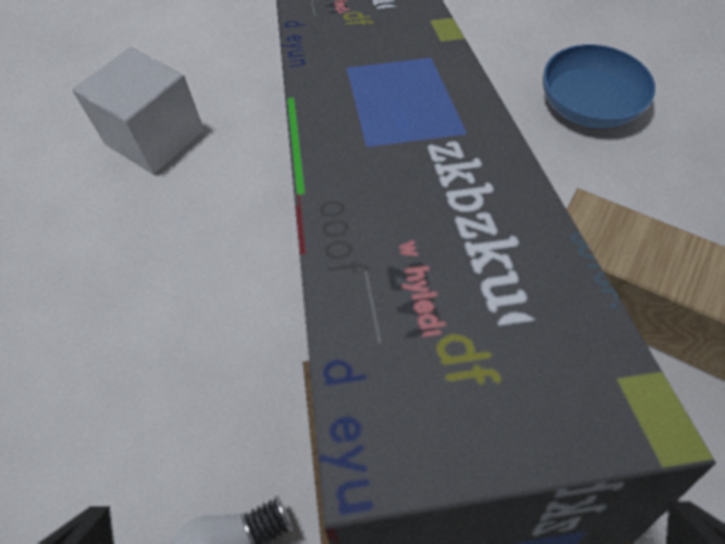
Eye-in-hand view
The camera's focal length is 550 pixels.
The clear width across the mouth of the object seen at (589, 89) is 2 inches.
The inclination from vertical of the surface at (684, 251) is 90 deg.
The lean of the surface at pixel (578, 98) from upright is 90 deg.
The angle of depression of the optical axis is 60 deg.
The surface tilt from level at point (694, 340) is 90 deg.
